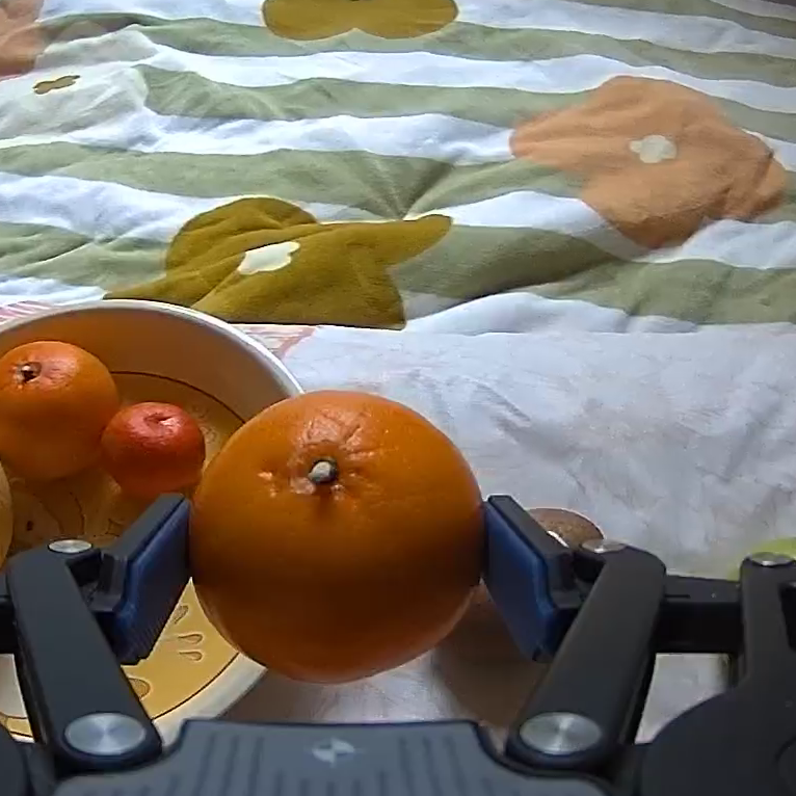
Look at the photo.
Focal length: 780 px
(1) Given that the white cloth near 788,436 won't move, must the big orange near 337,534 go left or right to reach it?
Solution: right
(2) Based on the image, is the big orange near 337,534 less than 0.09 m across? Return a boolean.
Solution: true
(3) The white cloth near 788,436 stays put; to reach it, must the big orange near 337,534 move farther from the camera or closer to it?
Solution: farther
